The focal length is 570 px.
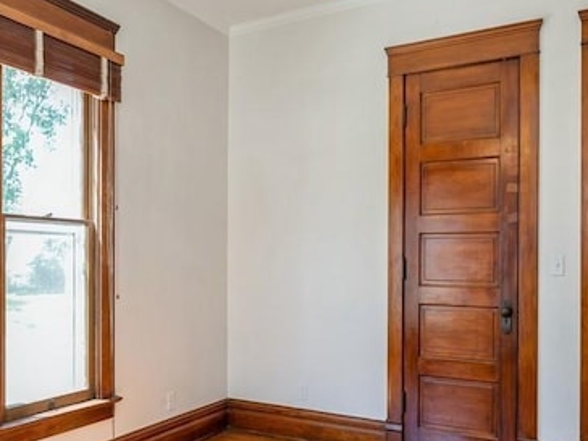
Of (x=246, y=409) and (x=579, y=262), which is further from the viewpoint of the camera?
(x=246, y=409)

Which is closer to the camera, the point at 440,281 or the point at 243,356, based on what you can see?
the point at 440,281

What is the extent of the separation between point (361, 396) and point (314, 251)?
108cm

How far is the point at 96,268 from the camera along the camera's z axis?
3.33 metres

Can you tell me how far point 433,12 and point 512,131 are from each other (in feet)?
3.15

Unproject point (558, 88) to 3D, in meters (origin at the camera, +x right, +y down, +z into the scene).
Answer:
(1.54, -0.77, 3.47)

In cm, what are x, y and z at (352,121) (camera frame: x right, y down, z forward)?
(41, -68, 407)

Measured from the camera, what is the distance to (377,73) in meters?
4.01

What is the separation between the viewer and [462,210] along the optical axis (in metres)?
3.66

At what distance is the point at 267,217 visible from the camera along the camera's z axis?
4.37 m

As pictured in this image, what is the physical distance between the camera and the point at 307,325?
4146mm

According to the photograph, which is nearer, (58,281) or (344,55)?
(58,281)

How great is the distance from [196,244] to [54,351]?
133 cm

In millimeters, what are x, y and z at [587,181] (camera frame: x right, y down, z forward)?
(1663, -212, 3323)

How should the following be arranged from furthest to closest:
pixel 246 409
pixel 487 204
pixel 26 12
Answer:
pixel 246 409, pixel 487 204, pixel 26 12

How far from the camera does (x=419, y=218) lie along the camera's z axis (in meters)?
3.79

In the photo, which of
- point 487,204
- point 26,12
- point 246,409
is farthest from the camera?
point 246,409

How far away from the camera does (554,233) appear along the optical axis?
340 cm

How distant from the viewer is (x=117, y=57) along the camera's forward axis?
346cm

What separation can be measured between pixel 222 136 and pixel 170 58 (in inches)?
28.9

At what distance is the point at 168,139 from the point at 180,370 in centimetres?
159

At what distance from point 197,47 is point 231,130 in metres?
0.65

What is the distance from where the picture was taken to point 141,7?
3753 millimetres
